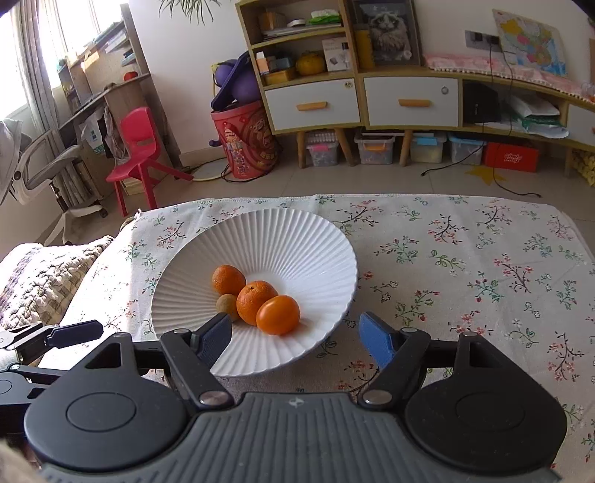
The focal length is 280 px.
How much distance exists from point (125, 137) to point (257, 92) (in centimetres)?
82.8

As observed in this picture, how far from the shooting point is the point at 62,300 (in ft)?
1.136

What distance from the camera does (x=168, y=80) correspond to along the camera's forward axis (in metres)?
1.267

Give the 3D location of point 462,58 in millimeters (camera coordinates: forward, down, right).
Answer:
(743, -773, 664)

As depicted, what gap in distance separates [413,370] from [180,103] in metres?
1.745

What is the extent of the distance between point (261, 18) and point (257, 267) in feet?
3.739

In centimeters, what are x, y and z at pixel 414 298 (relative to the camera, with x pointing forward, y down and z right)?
(25.3, 4.5, 11.7)

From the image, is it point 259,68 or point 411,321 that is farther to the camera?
point 259,68

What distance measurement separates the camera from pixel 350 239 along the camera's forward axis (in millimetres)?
333

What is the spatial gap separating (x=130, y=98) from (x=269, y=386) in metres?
1.754

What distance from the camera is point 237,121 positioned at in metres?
1.095

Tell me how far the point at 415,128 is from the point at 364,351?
992mm

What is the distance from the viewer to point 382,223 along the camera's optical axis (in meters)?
0.347

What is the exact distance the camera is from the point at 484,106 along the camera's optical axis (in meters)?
0.785

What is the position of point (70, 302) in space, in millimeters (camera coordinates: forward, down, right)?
(358, 88, -391)

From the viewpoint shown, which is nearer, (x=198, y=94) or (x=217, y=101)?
(x=217, y=101)

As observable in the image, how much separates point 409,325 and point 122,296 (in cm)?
36.6

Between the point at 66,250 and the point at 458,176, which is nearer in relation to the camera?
the point at 66,250

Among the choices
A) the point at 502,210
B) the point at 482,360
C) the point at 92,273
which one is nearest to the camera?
the point at 482,360

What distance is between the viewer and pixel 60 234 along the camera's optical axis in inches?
53.11

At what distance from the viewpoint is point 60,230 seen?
1.335 meters

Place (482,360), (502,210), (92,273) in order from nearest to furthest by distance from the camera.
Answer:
1. (482,360)
2. (502,210)
3. (92,273)

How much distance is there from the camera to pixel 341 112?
3.175 feet
